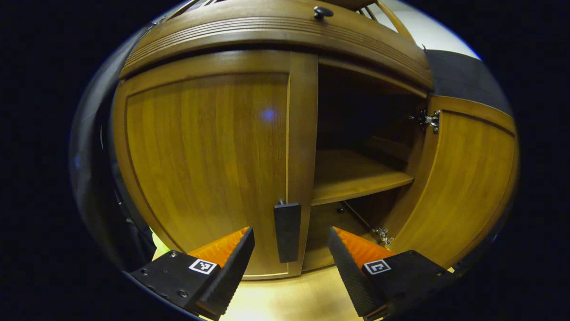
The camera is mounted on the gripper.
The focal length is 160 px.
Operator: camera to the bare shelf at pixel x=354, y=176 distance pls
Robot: 26.5 cm, roughly.
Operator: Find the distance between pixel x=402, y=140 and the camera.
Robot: 25.8 cm.
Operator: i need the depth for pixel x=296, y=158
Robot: Roughly 16.4 cm.
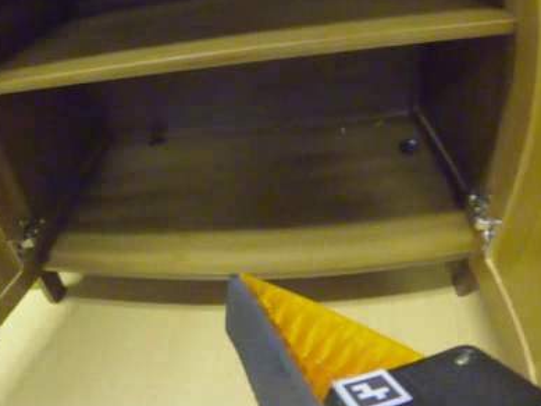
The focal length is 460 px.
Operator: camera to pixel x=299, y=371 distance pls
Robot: 10.6 cm, roughly.
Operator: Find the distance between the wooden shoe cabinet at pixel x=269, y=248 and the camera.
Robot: 53.6 cm.
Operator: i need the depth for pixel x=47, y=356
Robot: Roughly 52.0 cm.
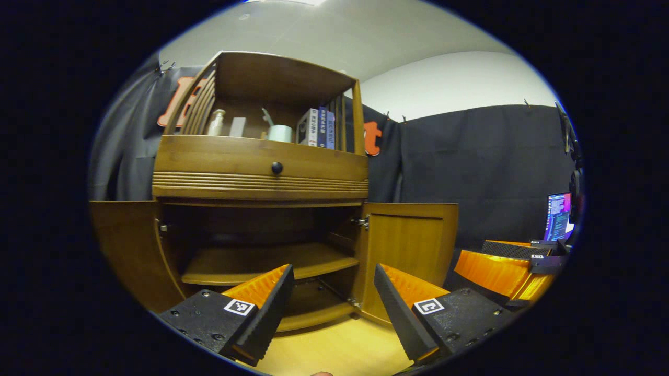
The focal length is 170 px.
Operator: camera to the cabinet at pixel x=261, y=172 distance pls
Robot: 29.9 cm, roughly.
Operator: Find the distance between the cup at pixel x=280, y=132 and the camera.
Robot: 46.1 cm.
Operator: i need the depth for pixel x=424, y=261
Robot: Roughly 27.2 cm.
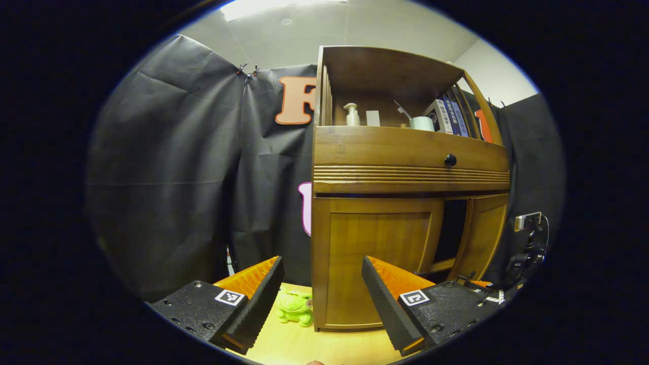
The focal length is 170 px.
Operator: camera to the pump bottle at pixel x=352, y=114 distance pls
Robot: 49.5 cm, roughly.
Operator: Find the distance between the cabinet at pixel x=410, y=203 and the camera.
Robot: 26.4 cm.
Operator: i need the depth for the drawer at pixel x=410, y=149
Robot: Roughly 25.8 cm.
